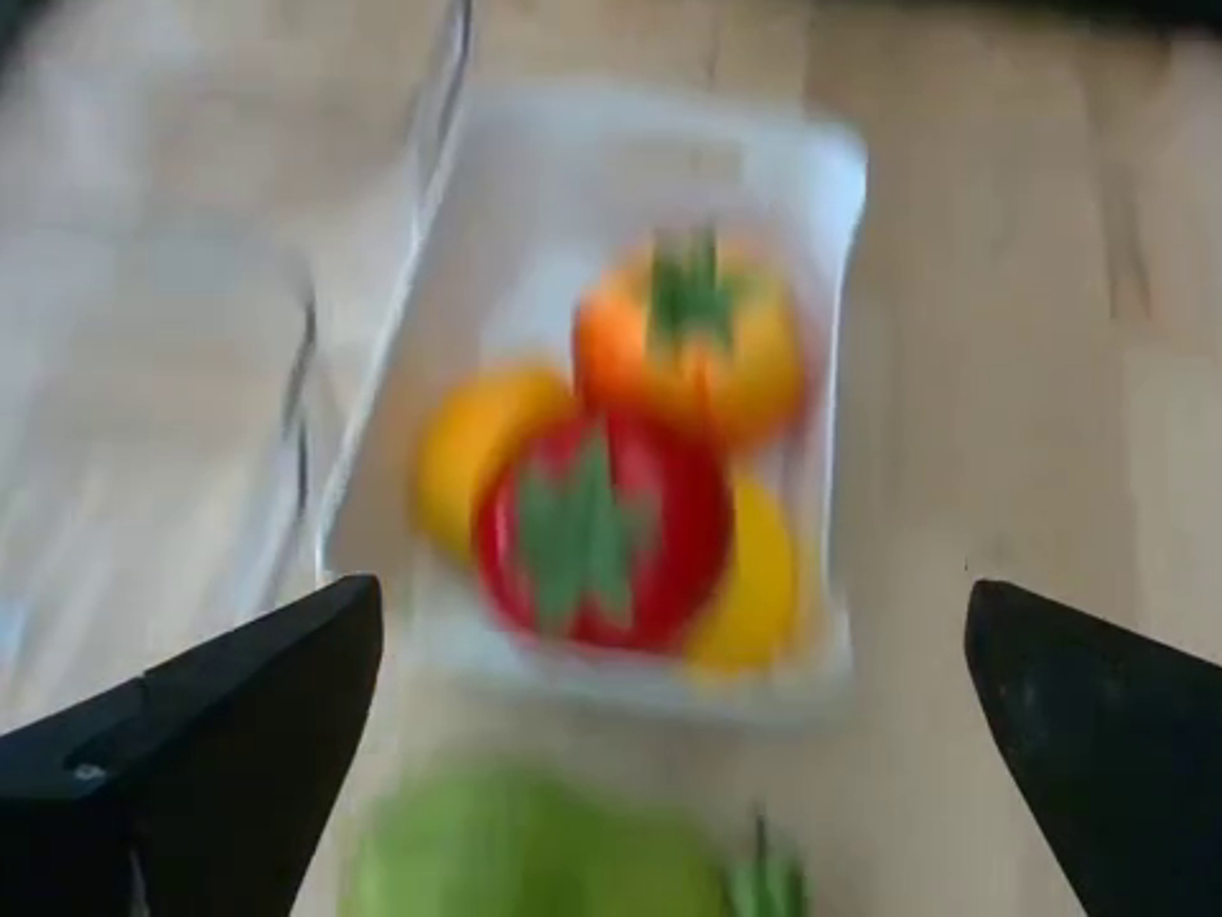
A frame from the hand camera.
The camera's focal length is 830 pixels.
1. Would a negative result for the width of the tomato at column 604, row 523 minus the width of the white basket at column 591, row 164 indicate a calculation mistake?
no
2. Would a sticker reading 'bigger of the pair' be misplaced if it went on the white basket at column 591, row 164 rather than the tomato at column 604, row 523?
no
